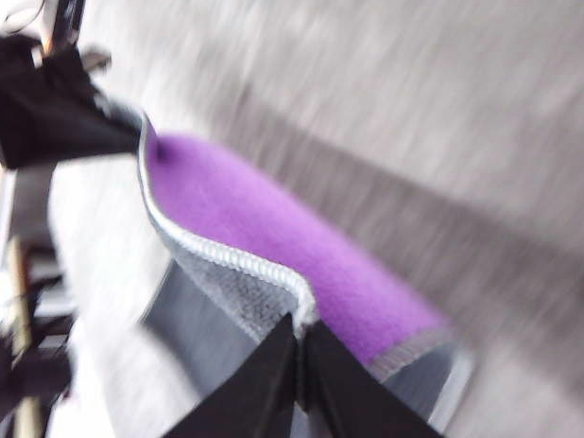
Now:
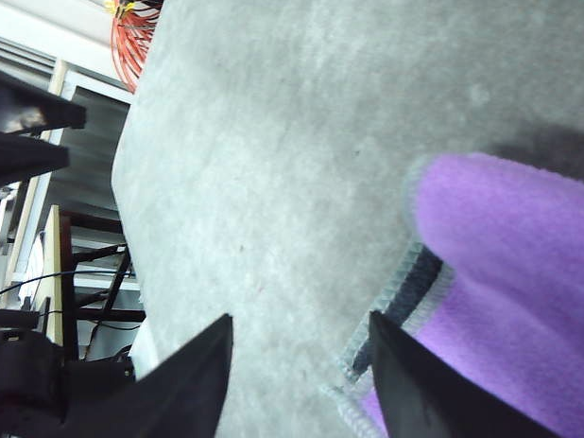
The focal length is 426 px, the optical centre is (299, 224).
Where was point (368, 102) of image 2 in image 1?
hidden
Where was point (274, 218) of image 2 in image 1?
[132, 235]
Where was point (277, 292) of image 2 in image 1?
[133, 283]
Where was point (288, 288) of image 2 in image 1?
[138, 278]
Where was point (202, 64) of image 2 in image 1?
hidden
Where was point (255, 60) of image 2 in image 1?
hidden
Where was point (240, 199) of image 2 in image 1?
[117, 224]
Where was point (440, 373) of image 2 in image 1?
on the gripper
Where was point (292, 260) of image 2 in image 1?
[139, 261]
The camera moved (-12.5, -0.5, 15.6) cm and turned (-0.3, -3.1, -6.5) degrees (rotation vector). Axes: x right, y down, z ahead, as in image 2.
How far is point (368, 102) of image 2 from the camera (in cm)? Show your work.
In image 1: hidden, so can't triangulate
Depth by eye ≈ 22.1 cm
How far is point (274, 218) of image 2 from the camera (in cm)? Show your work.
In image 1: (132, 235)
Lens distortion: small
With the camera's turn undone = (132, 235) rotated by (0.3, 3.1, 6.5) degrees = (158, 215)
Shift in x = 158 - 274 = -116 px
Pixels from centre = 158 - 299 = -141 px
Depth = (focal length × move right - pixels from centre × move ahead) / shift = (426 × (-12.5) - (-141) × 15.6) / (-116) = (-5325 - (-2199.6)) / (-116) = -3125.4 / (-116) = 26.9 cm
